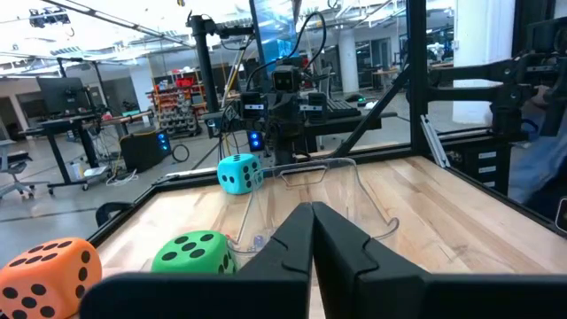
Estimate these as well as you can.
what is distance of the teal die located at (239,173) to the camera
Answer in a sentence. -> Relative to the camera, the teal die located at (239,173) sits at a depth of 2.2 ft.
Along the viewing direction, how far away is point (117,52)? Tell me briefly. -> Measured from the camera, point (117,52) is 16.5 ft away.
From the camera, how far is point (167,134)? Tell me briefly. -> The z-distance from the camera to point (167,134) is 15.7 ft.
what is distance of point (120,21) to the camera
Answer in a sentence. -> From where the picture was taken, point (120,21) is about 15.8 ft away.
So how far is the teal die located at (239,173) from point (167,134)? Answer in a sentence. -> As the crow flies, the teal die located at (239,173) to point (167,134) is 14.9 ft.
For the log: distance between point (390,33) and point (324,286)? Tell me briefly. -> The distance from point (390,33) to point (324,286) is 17.5 ft.
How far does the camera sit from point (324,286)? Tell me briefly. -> Point (324,286) has a depth from the camera of 0.3 ft.
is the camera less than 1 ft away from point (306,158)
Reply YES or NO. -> NO
